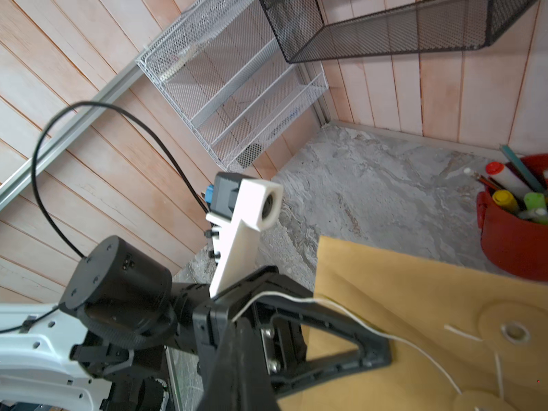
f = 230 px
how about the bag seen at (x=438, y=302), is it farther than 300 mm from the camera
Nope

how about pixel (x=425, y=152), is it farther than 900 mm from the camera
Nope

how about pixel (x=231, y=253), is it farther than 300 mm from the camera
Nope

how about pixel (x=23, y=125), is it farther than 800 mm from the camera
Nope

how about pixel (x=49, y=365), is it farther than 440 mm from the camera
Nope

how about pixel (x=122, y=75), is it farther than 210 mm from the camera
Yep

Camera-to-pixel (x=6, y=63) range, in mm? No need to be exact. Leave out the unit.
344

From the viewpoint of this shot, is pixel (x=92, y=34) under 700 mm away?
Yep

